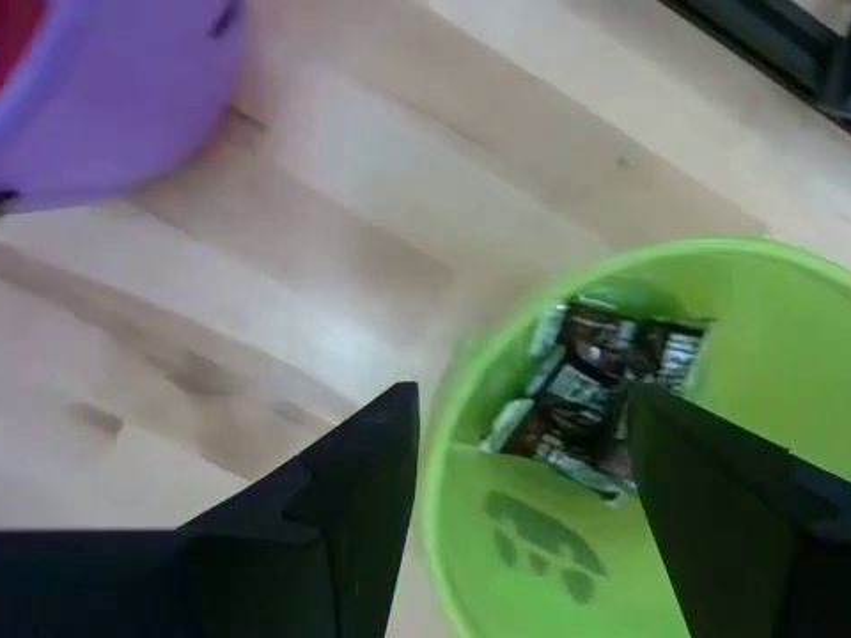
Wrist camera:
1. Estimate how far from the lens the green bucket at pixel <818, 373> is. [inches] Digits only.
7.4
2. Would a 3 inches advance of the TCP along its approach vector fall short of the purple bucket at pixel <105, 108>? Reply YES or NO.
NO.
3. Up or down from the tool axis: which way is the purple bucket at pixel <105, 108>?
up
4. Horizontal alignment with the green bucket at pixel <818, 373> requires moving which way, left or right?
right
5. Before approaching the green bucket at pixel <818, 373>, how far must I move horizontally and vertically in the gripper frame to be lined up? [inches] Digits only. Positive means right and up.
[3.9, -1.1]
